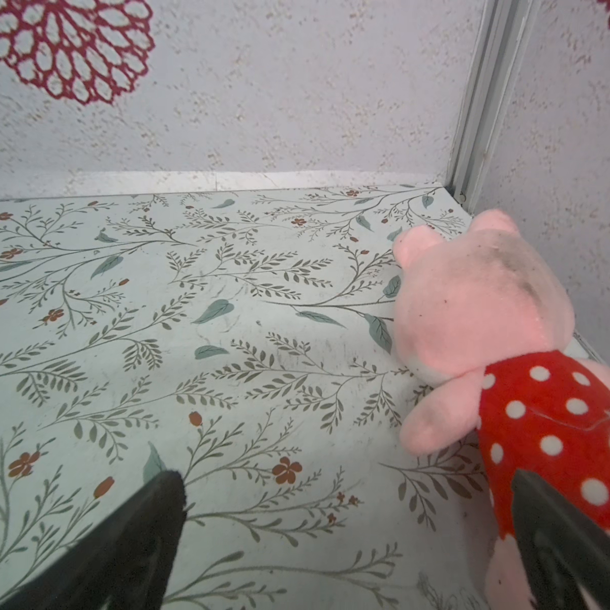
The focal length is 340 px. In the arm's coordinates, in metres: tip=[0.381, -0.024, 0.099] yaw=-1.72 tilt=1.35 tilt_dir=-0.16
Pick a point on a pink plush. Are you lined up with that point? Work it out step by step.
Pink plush: at (473, 311)
Going straight down, the gripper lands at: (339, 583)
Offset right in the image ≈ 0.067 m
Offset up in the image ≈ 0.089 m
Image right, in the arm's axes = (cos(yaw), sin(yaw)) = (cos(-1.72), sin(-1.72)) = (-0.149, -0.989)
Image up, in the arm's axes = (-sin(yaw), cos(yaw)) = (0.989, -0.149)
Move = offset right · image right + offset up · image up = 0.067 · (-0.149, -0.989) + 0.089 · (0.989, -0.149) = (0.078, -0.080) m
Goal = tip + move = (0.381, -0.024) + (0.078, -0.080) = (0.459, -0.104) m
Length of the move = √(0.078² + (-0.080)²) = 0.112 m
Lined up (within 0.02 m)? 0.112 ≥ 0.02, so no
